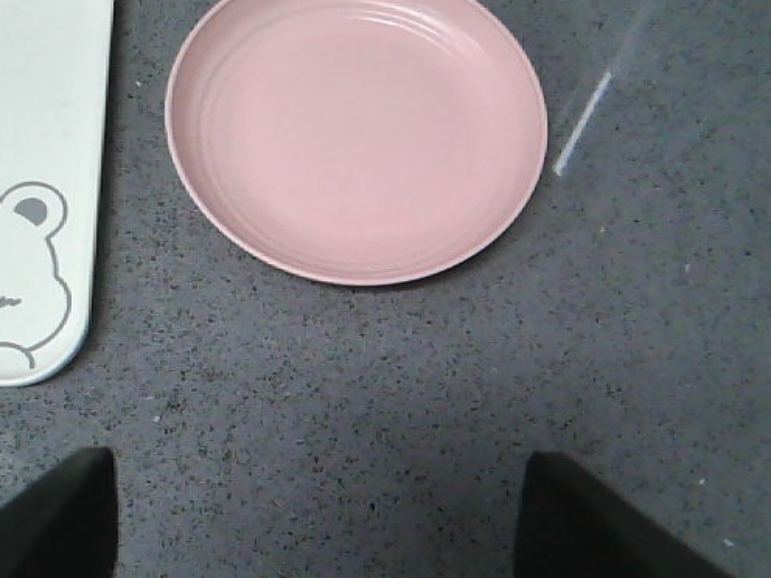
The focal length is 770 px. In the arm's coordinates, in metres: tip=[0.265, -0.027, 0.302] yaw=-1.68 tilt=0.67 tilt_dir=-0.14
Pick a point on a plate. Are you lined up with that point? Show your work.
Plate: at (356, 121)
Spot straight below the gripper: (297, 539)
Gap right in the image ≈ 0.027 m
Gap up in the image ≈ 0.220 m
Image right, in the arm's axes = (cos(yaw), sin(yaw)) = (cos(-1.68), sin(-1.68)) = (-0.109, -0.994)
Image up, in the arm's axes = (-sin(yaw), cos(yaw)) = (0.994, -0.109)
Move = gap right × image right + gap up × image up = 0.027 × (-0.109, -0.994) + 0.220 × (0.994, -0.109) = (0.216, -0.051) m
New position = tip + move = (0.265, -0.027) + (0.216, -0.051) = (0.481, -0.078) m
Distance to move = √(0.216² + (-0.051)²) = 0.222 m
Lined up (within 0.02 m)? 0.222 ≥ 0.02, so no
